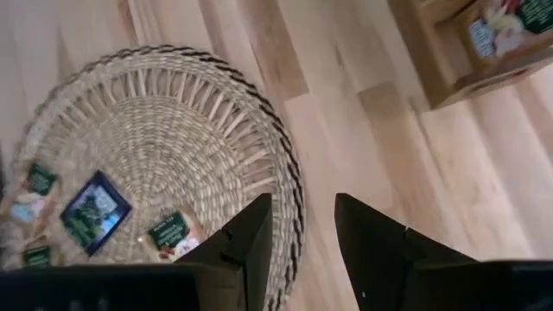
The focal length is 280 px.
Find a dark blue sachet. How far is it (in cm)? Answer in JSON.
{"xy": [95, 212], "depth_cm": 31.5}
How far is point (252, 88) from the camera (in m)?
0.303
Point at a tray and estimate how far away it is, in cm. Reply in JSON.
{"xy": [289, 173], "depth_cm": 28.3}
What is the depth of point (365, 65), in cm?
28.6
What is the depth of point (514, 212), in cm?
24.6
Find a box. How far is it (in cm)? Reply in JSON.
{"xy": [484, 52], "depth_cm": 24.2}
